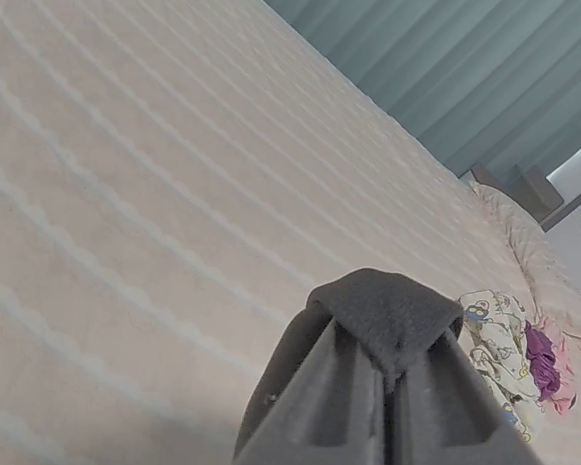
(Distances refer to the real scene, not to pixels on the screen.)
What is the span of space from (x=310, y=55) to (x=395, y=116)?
664 millimetres

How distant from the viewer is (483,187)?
1.422 metres

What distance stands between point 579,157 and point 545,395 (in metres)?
1.496

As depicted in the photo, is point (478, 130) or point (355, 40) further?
point (478, 130)

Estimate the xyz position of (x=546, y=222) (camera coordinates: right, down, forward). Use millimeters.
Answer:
(1194, 20, 1515)

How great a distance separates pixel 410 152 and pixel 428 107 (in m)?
0.530

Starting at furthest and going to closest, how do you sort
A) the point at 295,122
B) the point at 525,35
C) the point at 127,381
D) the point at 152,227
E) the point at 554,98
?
the point at 554,98 → the point at 525,35 → the point at 295,122 → the point at 152,227 → the point at 127,381

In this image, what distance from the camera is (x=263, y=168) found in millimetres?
604

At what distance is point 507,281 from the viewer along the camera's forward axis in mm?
1016

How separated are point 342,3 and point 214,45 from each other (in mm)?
921

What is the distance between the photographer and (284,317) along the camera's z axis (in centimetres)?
46.0

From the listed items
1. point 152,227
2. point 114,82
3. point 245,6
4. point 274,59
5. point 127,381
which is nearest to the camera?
point 127,381

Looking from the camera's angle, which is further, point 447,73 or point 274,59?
point 447,73

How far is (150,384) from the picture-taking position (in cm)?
32.2

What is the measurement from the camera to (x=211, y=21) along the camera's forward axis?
0.768 m

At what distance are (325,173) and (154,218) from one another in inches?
15.27

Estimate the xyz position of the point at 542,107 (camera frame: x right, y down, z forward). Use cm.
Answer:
(122.4, -55.1, 145.4)

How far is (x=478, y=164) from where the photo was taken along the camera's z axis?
173.1cm

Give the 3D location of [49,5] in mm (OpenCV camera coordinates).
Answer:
(-374, -291, 441)

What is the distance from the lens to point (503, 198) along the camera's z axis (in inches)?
53.30

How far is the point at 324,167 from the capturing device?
0.739 meters

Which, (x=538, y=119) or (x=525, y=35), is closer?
(x=525, y=35)

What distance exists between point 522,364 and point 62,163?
0.753 m
